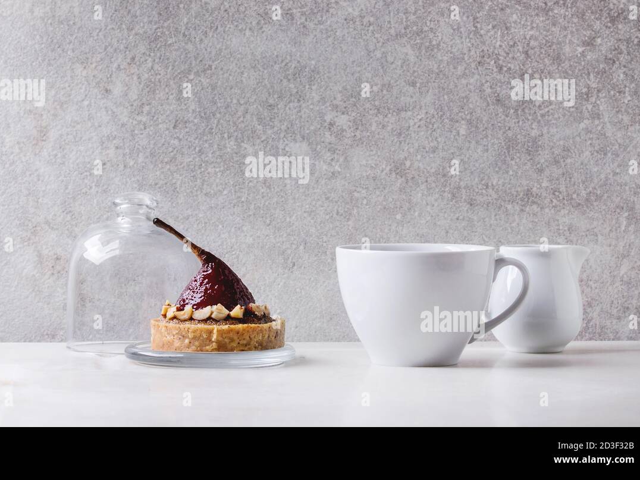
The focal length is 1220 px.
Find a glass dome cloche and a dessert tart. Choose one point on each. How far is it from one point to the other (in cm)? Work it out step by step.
Glass dome cloche: pixel (123, 277), depth ≈ 93.0 cm
Dessert tart: pixel (215, 312), depth ≈ 84.4 cm
Gap in the image plane ≈ 7.6 cm
Depth gap = 93.0 - 84.4 = 8.6 cm
Total distance = √(gap in the image plane² + depth gap²) = √(7.6² + 8.6²) = 11.5 cm
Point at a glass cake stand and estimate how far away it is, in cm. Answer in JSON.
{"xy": [209, 357], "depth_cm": 81.7}
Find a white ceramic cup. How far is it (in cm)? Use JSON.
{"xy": [421, 299], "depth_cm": 81.7}
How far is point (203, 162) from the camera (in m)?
0.979
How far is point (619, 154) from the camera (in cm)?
99.8
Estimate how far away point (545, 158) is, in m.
0.994
